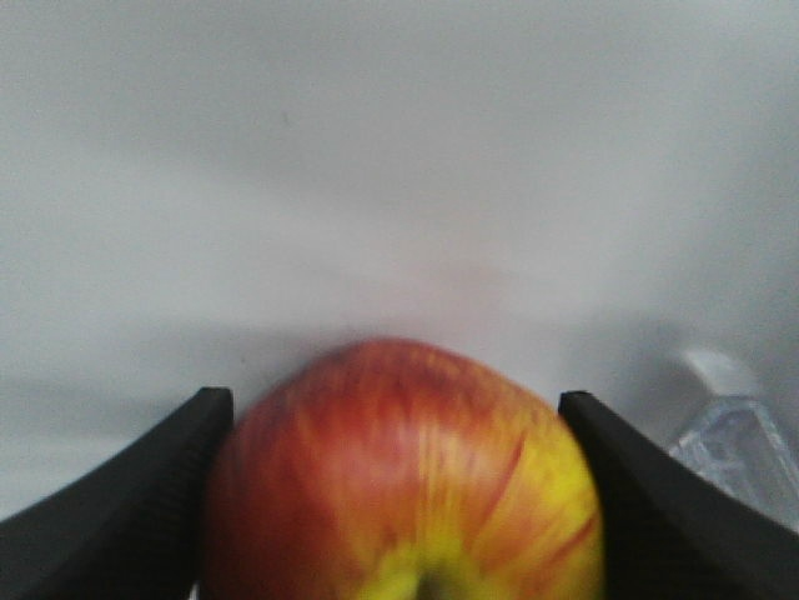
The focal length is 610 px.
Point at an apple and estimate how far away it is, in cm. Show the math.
Pixel: (397, 474)
Opposite edges: (212, 469), (587, 469)
Apparent size = 587 − 212 = 375 px
Actual size ≈ 5.9 cm
Depth = focal length × actual size / apparent size = 610 × 5.9 / 375 = 9.6 cm
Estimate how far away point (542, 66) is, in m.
0.12
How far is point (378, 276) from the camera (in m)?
0.14
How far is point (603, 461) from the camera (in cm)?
9.8
